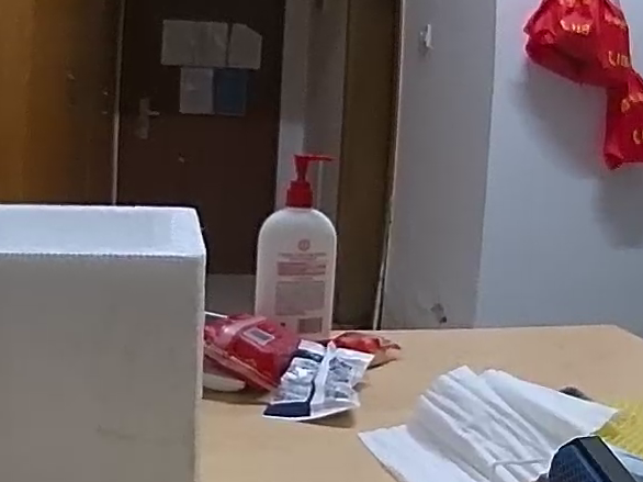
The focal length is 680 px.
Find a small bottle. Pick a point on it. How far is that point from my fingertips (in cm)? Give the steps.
Where the fingertips would meet: at (260, 421), depth ≈ 13.1 cm
Small bottle: at (297, 239), depth ≈ 66.1 cm
Ahead = object depth − fingertip depth = 66.1 − 13.1 = 53.0 cm
Right of the fingertips ≈ 3.6 cm
Down from the fingertips ≈ -4.0 cm
Straight-line distance = √(ahead² + right² + down²) = √(53.0² + 3.6² + (-4.0)²) = 53.3 cm
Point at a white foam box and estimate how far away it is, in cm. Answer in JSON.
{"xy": [41, 334], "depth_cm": 32.4}
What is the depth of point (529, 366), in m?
0.664
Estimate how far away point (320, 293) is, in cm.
67.7
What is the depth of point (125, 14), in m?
4.129
